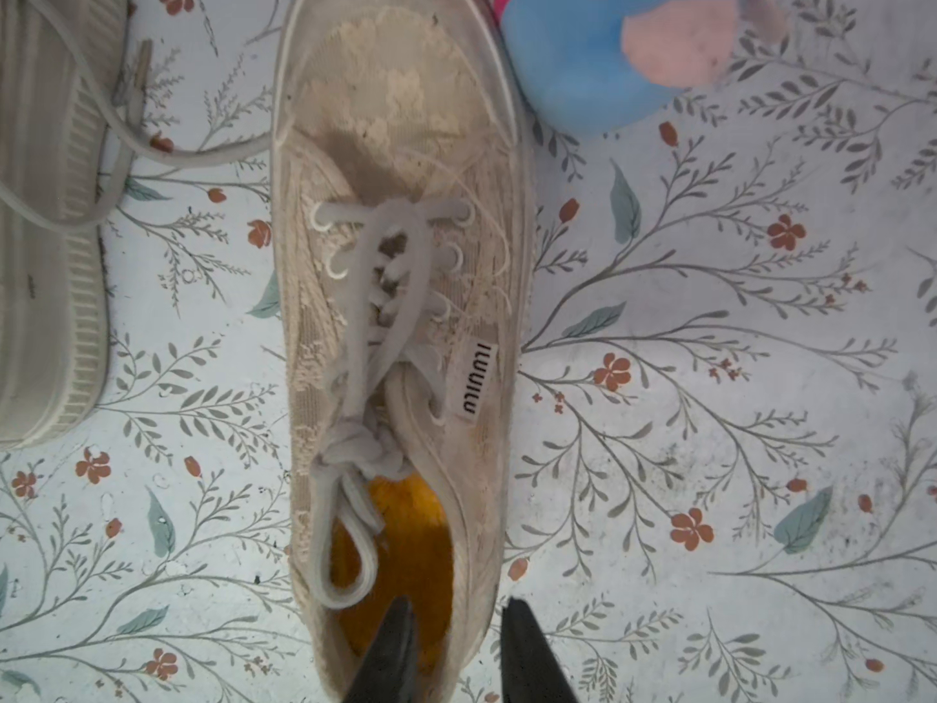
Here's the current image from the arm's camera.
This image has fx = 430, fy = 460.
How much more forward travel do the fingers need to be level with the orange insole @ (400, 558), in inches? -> About 1.5 in
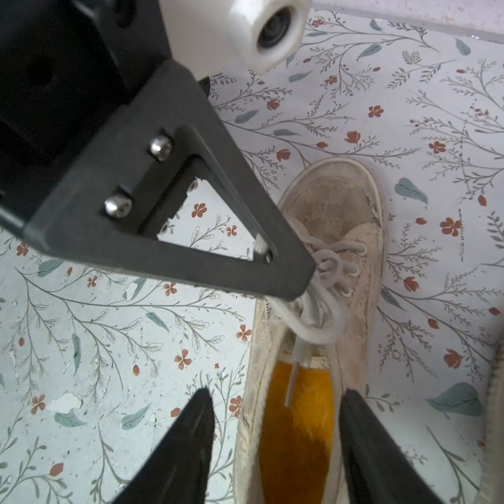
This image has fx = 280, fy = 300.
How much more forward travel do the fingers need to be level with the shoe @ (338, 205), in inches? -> About 5.5 in
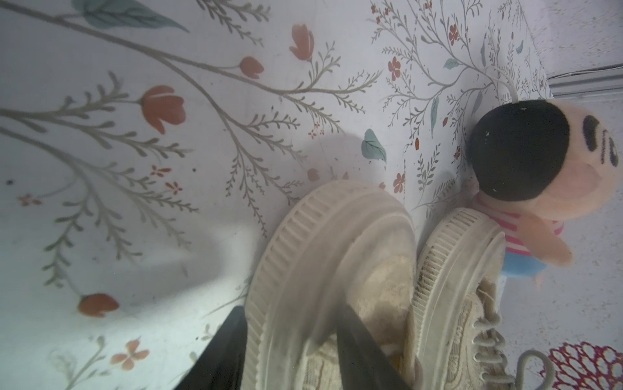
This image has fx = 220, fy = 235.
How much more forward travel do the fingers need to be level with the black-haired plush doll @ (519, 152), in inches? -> About 4.7 in
